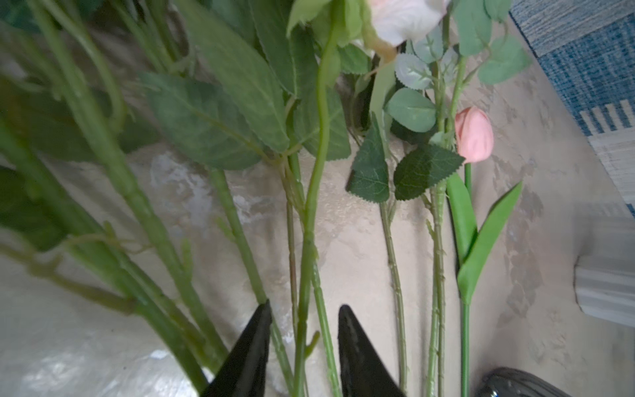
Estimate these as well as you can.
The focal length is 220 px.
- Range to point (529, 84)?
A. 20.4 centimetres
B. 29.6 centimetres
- B
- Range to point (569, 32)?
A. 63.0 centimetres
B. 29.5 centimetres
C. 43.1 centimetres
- B
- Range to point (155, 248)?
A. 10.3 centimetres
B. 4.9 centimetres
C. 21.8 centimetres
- A
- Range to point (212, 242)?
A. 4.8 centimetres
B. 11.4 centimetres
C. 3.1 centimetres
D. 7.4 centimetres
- B
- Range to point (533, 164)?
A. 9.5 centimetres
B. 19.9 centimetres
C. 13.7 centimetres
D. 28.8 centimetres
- D
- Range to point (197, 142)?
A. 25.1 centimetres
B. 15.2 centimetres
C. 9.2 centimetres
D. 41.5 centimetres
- C
